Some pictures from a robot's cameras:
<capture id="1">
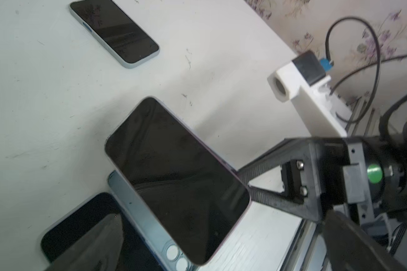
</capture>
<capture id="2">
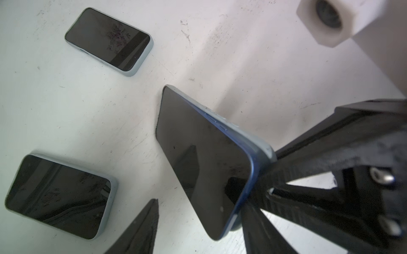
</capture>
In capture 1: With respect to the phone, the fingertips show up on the right side of the frame.
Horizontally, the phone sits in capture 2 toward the left.
